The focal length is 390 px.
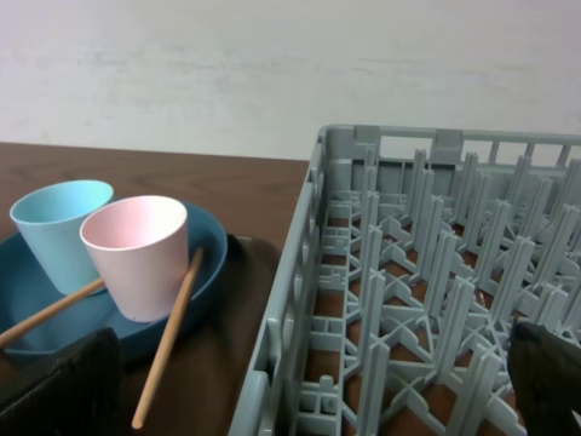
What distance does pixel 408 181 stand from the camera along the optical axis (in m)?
0.47

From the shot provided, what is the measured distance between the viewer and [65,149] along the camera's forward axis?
0.68m

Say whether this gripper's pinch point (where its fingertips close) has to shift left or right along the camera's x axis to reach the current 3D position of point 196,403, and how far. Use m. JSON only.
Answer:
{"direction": "left", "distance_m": 0.067}

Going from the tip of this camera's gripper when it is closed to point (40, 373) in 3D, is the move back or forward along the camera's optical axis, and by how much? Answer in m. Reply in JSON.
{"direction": "back", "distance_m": 0.022}

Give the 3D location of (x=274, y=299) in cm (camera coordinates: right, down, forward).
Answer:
(-0.8, 4.3, 20.9)

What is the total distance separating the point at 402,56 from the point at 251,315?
402mm

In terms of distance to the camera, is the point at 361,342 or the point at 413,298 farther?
the point at 413,298

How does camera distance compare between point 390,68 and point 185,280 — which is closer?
point 185,280

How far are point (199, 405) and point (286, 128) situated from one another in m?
0.43

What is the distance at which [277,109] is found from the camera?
1.949ft

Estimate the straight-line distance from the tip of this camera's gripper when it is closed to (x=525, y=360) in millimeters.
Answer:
49

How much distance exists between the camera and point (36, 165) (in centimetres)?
62.2

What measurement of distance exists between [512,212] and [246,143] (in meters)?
0.40

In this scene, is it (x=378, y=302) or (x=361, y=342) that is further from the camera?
(x=361, y=342)

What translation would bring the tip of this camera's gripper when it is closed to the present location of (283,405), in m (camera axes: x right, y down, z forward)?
(-0.007, 0.069, 0.122)

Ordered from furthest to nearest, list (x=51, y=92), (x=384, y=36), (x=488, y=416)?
(x=51, y=92) → (x=384, y=36) → (x=488, y=416)

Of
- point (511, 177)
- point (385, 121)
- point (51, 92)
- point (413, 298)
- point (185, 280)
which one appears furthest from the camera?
point (51, 92)

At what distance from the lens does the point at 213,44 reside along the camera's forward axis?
1.847 ft

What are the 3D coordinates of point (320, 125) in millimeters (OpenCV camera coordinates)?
(46, -141, 594)

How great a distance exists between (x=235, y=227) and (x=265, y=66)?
0.25m

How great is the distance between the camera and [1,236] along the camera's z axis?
451 millimetres

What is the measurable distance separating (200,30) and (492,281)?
493mm

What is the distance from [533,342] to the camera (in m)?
0.08

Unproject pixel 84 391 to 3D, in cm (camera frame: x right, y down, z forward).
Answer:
(-4.3, 3.6, 8.3)

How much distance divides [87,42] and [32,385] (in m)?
0.65

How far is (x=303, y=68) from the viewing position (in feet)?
1.83

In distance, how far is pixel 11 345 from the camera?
0.30 metres
